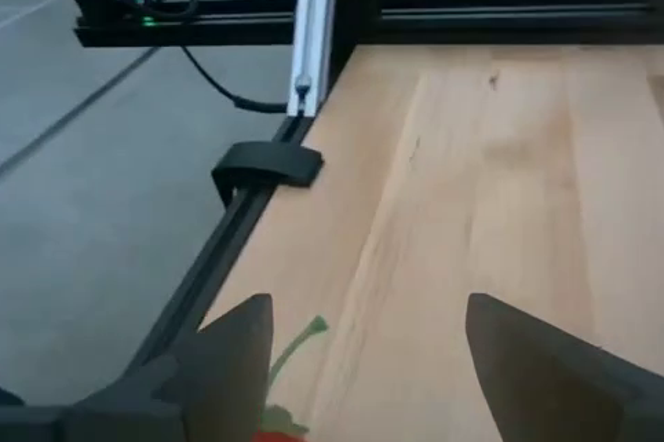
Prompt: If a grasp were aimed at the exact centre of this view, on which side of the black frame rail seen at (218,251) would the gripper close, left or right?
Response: Right

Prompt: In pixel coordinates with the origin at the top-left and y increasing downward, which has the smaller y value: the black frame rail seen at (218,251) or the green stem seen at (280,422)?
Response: The black frame rail

